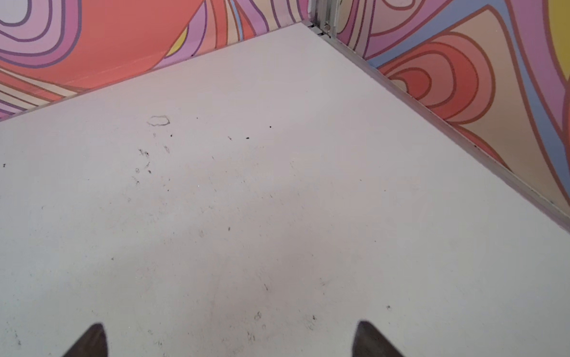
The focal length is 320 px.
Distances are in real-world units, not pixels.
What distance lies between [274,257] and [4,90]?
438 mm

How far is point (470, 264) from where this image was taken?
0.289 m

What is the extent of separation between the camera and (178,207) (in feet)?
1.005

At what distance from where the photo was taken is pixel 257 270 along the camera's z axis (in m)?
0.273

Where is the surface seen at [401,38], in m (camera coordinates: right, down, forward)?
(0.153, -0.179, 0.464)

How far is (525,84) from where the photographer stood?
35.8cm

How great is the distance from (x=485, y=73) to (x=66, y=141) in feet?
1.589

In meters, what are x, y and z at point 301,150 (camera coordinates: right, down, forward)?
(0.014, -0.029, 0.357)

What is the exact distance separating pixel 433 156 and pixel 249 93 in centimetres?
21.8

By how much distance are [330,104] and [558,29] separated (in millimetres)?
200

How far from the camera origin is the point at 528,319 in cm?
26.6

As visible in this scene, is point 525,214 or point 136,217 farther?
point 525,214

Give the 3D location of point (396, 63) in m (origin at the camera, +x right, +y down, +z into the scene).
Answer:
(0.154, -0.155, 0.490)

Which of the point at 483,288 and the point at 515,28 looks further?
the point at 515,28

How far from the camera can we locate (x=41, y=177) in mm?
321

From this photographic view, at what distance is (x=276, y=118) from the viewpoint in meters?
0.386

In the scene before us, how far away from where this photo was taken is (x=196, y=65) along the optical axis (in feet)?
1.488

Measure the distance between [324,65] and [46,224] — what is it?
1.252 feet

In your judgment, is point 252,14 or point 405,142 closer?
point 405,142

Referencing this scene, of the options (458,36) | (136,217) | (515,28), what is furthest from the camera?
(458,36)

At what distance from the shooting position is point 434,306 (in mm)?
267

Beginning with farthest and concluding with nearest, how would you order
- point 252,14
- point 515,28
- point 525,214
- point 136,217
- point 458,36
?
point 252,14, point 458,36, point 515,28, point 525,214, point 136,217
